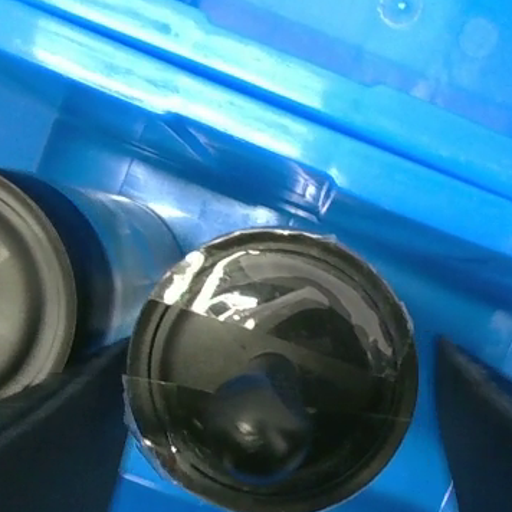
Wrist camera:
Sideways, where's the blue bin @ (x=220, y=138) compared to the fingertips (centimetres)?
left 1.3 centimetres
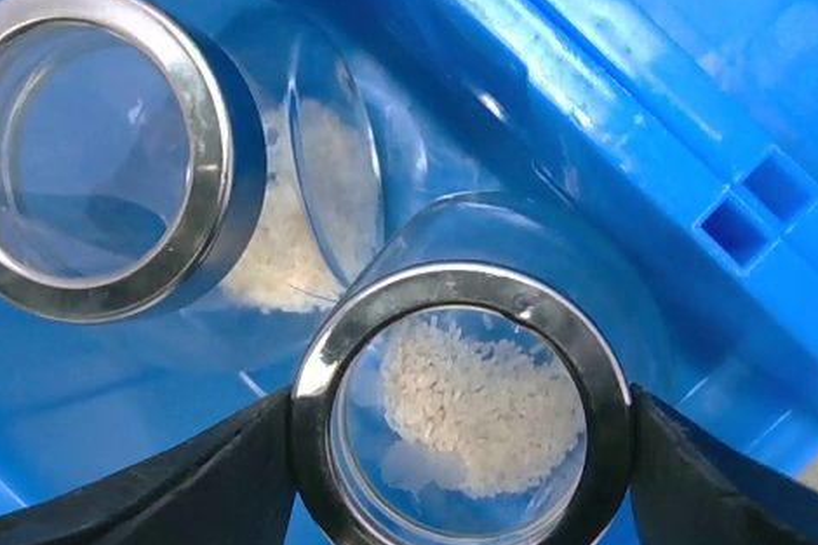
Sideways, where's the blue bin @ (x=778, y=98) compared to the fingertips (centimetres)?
right 10.0 centimetres
